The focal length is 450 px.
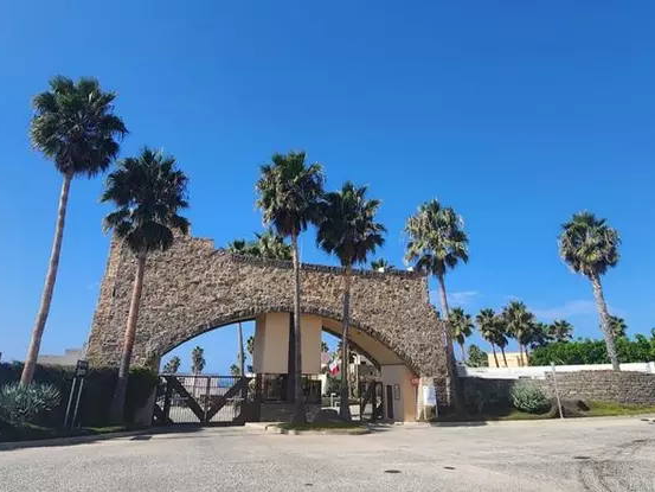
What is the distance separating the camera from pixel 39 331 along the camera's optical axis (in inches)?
733

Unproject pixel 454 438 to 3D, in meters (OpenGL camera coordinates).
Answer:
(5.01, -7.60, -17.90)

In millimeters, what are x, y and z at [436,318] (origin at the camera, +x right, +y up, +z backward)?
(7780, -5173, -32323)

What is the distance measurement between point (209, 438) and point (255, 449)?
5.75 m

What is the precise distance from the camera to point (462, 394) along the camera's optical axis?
3085 centimetres

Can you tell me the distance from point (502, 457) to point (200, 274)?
19.7 meters

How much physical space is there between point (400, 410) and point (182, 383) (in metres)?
14.5

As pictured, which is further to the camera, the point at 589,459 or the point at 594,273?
the point at 594,273

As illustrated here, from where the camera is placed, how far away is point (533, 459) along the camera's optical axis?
1122 centimetres

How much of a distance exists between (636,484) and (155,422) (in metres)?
23.1

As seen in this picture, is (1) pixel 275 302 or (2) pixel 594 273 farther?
(2) pixel 594 273

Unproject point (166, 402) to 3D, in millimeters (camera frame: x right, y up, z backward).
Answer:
(-9051, -8788, -25257)

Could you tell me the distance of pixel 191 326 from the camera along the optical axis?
1013 inches

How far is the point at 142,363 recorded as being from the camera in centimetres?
2434

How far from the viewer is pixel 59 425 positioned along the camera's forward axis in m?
18.5

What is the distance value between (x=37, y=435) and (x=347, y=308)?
1507cm

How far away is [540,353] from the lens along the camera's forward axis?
59009 mm

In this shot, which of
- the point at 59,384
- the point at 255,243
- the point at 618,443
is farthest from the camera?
the point at 255,243

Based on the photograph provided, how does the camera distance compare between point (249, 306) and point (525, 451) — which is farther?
point (249, 306)

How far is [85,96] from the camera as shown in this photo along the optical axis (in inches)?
839

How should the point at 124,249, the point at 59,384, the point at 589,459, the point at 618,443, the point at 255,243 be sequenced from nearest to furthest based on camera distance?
the point at 589,459
the point at 618,443
the point at 59,384
the point at 124,249
the point at 255,243

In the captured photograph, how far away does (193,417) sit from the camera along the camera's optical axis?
3018 cm

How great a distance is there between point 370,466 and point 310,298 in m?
18.9
